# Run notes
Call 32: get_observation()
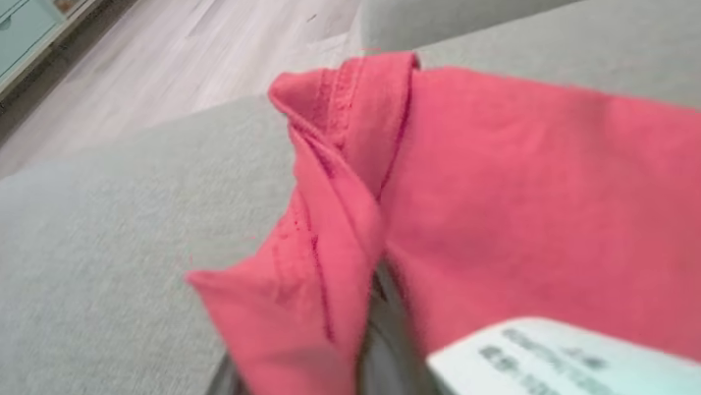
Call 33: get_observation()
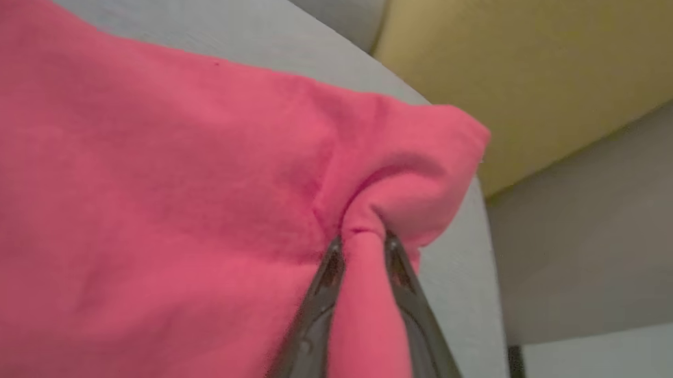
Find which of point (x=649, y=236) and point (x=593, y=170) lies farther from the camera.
point (x=593, y=170)
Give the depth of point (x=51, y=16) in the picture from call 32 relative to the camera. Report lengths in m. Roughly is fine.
2.0
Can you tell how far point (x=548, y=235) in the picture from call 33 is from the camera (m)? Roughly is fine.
0.5
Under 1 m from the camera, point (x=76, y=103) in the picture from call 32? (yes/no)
No
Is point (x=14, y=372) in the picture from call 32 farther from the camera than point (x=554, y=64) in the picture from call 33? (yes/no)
No
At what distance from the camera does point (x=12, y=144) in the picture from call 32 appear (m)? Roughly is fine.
1.7
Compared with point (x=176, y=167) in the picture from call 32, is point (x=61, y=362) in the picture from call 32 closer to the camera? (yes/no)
Yes
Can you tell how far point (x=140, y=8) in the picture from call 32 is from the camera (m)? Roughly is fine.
2.3
